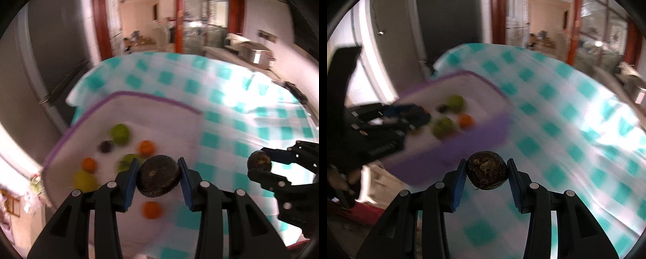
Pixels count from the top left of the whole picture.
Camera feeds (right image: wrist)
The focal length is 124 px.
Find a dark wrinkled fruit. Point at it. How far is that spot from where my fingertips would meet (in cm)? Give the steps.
Where the fingertips would meet: pixel (486, 167), depth: about 12.9 cm
Dark wrinkled fruit: pixel (487, 169), depth: about 10.3 cm
Forward = object depth - fingertip depth = 10.3 - 12.9 = -2.6 cm
Right of the fingertips: about 0.0 cm
Down from the fingertips: about -0.5 cm
Distance = sqrt(forward^2 + right^2 + down^2) = sqrt((-2.6)^2 + 0.0^2 + (-0.5)^2) = 2.6 cm
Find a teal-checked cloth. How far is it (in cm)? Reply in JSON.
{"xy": [566, 119], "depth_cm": 36.6}
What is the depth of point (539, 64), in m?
0.40
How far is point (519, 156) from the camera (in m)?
0.30
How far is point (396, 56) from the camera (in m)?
0.52
